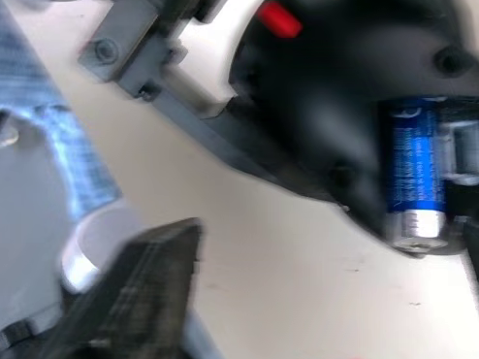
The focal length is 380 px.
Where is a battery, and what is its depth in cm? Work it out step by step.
Position in the image: (416, 203)
Endpoints: (416, 99), (416, 252)
Size in the image = 252 - 99 = 153 px
Actual size ≈ 4.5 cm
Distance from the camera = focal length × actual size / size in the image = 380 × 4.5 / 153 = 11.2 cm
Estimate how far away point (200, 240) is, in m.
0.101
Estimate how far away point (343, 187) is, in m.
0.117
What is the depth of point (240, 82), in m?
0.127
